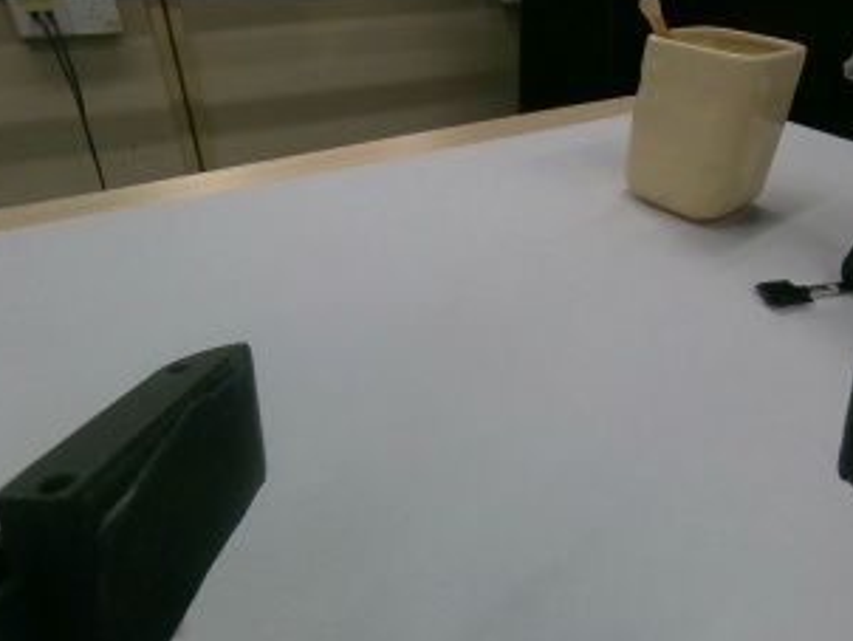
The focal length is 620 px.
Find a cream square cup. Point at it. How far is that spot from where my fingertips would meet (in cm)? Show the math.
Where the fingertips would meet: at (541, 366), depth ≈ 11.4 cm
Cream square cup: at (718, 72), depth ≈ 36.6 cm
Ahead = object depth - fingertip depth = 36.6 - 11.4 = 25.2 cm
Right of the fingertips ≈ 12.8 cm
Down from the fingertips ≈ -16.0 cm
Distance = sqrt(ahead^2 + right^2 + down^2) = sqrt(25.2^2 + 12.8^2 + (-16.0)^2) = 32.5 cm
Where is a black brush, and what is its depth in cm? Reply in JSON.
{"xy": [780, 295], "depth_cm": 34.6}
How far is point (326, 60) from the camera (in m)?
1.507
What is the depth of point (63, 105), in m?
1.214
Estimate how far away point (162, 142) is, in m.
1.377
